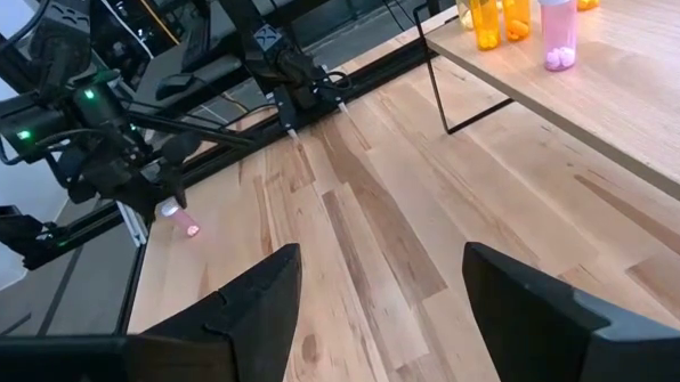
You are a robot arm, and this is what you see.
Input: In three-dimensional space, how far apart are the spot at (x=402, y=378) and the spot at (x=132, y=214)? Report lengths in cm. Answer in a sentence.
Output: I'd say 56.1 cm.
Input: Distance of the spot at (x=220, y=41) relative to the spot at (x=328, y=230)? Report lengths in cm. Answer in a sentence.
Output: I get 72.2 cm.
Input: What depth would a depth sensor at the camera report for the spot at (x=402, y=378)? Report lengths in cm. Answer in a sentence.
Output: The camera is 31.7 cm from the spot at (x=402, y=378).
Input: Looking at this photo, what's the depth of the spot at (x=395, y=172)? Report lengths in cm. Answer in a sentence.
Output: It's roughly 51.4 cm from the lens.
